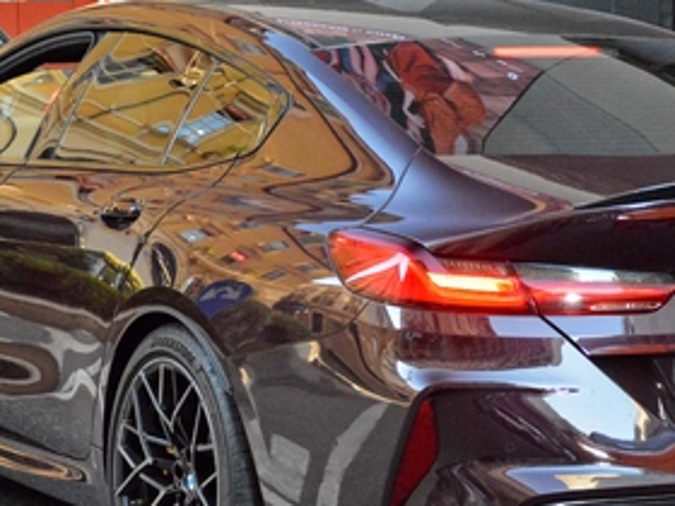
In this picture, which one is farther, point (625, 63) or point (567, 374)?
point (625, 63)

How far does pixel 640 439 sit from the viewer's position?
432 cm

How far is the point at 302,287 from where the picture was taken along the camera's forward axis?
15.0 feet

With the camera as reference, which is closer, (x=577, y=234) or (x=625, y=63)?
(x=577, y=234)

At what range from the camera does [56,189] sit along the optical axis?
18.2ft

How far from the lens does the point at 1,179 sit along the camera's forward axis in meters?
5.84

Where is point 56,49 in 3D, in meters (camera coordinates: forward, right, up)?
(5.98, -0.73, 0.53)

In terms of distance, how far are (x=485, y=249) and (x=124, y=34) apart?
1.66 m

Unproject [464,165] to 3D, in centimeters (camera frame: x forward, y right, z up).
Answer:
(463, 26, 18)

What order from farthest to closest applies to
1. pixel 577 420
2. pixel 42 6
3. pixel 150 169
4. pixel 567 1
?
1. pixel 42 6
2. pixel 567 1
3. pixel 150 169
4. pixel 577 420

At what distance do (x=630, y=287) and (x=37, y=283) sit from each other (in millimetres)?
1723

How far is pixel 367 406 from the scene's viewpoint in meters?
4.40

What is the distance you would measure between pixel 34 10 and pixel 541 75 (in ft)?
99.6

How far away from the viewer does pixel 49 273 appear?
545 centimetres

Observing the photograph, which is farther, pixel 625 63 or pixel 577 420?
pixel 625 63

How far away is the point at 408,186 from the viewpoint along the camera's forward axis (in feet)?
15.1

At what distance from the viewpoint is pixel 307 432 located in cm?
453

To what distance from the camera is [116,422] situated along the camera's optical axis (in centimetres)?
517

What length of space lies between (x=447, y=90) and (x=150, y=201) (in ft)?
2.39

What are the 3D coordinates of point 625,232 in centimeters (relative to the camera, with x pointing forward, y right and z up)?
(435, 55, 4)

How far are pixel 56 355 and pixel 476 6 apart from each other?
140cm

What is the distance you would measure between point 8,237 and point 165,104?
1.82ft

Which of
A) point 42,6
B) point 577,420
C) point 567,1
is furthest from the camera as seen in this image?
point 42,6
